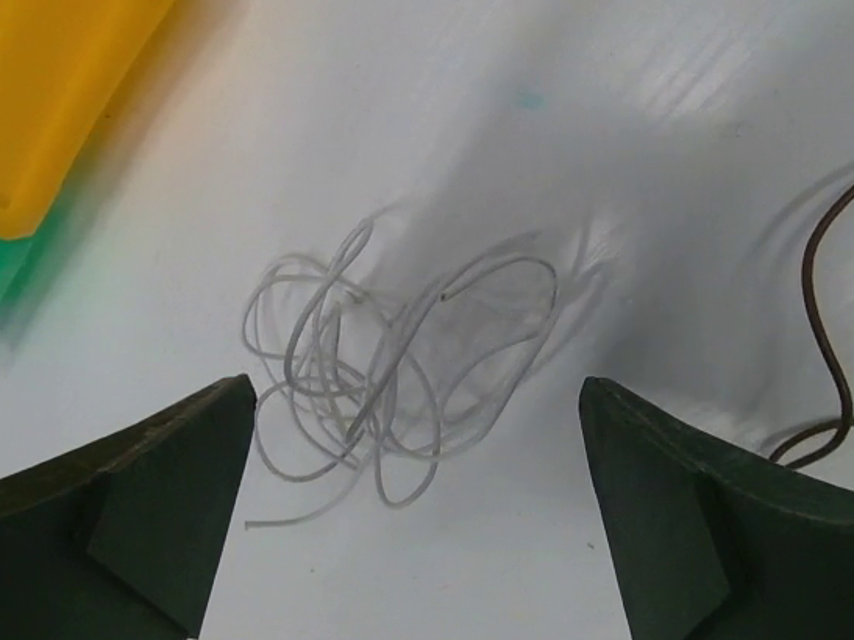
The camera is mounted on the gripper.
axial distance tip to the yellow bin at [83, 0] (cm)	6.0
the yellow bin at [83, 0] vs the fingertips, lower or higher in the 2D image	higher
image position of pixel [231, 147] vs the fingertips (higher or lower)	higher
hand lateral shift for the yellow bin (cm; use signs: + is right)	-7.4
